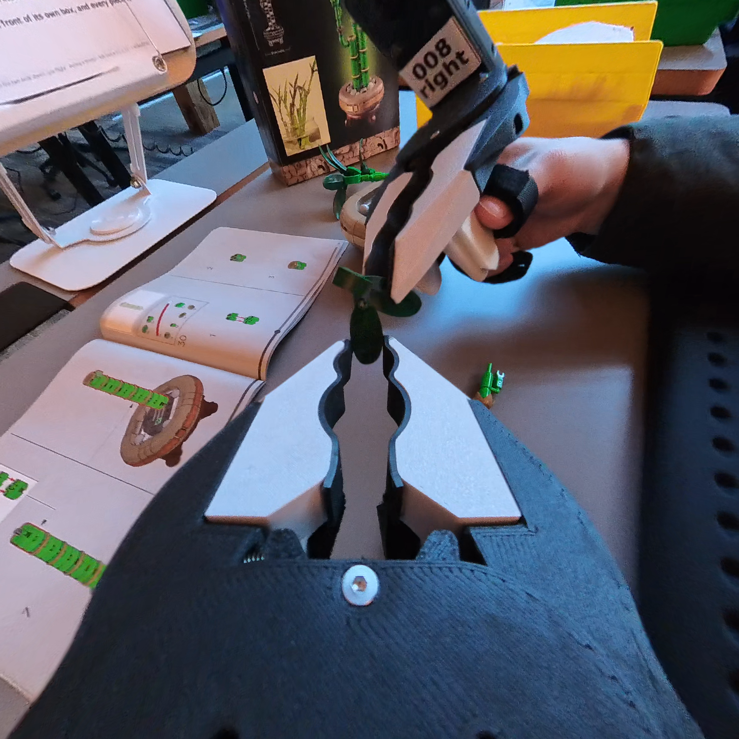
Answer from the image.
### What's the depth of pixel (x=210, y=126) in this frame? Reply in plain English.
Seen from the camera, pixel (x=210, y=126) lies at a depth of 2.582 m.

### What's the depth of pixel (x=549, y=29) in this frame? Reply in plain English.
Seen from the camera, pixel (x=549, y=29) lies at a depth of 0.472 m.

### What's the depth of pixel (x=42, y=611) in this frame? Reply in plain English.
Seen from the camera, pixel (x=42, y=611) lies at a depth of 0.171 m.

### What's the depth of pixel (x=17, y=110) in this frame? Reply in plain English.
Seen from the camera, pixel (x=17, y=110) lies at a depth of 0.243 m.

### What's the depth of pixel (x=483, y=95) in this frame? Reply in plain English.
Seen from the camera, pixel (x=483, y=95) lies at a depth of 0.161 m.

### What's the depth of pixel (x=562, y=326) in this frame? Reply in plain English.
Seen from the camera, pixel (x=562, y=326) lies at a depth of 0.253 m.

